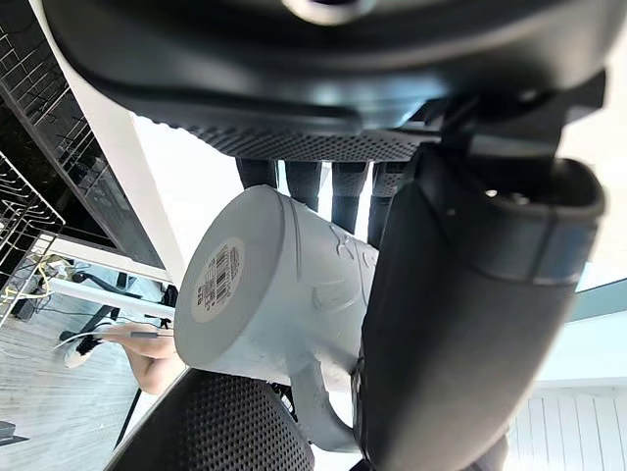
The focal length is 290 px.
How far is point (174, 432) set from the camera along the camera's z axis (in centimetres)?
10.0

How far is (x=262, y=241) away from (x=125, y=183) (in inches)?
11.75

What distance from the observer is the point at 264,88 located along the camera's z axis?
0.162ft

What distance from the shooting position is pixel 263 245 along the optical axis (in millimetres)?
97

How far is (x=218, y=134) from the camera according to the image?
0.073 meters

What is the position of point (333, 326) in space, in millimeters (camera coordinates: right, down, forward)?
(2, 26, 101)

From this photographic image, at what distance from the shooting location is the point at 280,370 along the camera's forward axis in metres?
0.099

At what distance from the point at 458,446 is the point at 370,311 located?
3.3 centimetres

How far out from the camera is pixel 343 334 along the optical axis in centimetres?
10.2

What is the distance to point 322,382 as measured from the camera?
9.8 cm

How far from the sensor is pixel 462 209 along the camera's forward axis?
1.77 inches

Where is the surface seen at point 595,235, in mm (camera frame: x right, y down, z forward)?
(40, -2, 44)

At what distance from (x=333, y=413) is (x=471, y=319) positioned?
68 millimetres

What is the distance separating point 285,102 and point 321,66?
0.034ft

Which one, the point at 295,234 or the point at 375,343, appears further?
the point at 295,234

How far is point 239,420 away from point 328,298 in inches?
2.46

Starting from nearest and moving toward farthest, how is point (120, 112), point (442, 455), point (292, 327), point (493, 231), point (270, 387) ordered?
point (493, 231) < point (442, 455) < point (292, 327) < point (270, 387) < point (120, 112)

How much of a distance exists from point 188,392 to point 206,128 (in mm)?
98

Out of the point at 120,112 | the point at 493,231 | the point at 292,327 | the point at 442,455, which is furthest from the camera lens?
the point at 120,112

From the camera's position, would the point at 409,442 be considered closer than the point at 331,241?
Yes

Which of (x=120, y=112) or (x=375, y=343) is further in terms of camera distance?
(x=120, y=112)

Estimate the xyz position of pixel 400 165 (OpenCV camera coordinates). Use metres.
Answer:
(0.028, -0.032, 0.113)

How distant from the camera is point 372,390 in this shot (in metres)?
0.067
